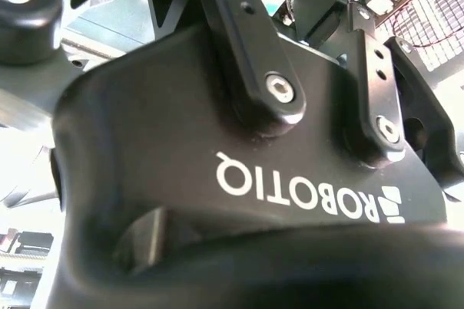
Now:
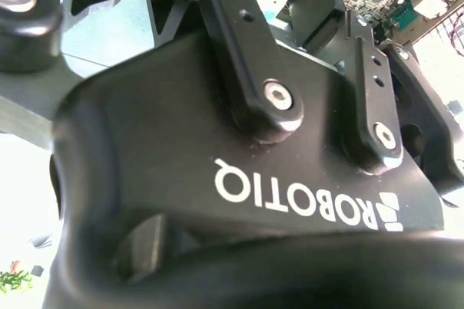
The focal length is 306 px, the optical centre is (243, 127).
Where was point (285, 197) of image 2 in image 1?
moved
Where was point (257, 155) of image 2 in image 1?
moved
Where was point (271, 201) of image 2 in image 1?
moved
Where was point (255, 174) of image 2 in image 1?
moved
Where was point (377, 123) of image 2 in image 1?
moved
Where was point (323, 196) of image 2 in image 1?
moved
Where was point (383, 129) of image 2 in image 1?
moved
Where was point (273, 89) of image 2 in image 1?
moved
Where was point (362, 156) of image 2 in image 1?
moved
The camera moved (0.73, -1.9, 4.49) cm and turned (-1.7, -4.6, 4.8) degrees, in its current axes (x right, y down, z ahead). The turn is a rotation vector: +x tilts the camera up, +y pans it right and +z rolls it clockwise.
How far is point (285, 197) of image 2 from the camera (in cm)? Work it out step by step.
In image 1: it moved, so can't triangulate
Depth ≈ 7.9 cm
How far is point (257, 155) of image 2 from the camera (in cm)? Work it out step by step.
In image 1: it moved, so can't triangulate
Depth ≈ 8.2 cm
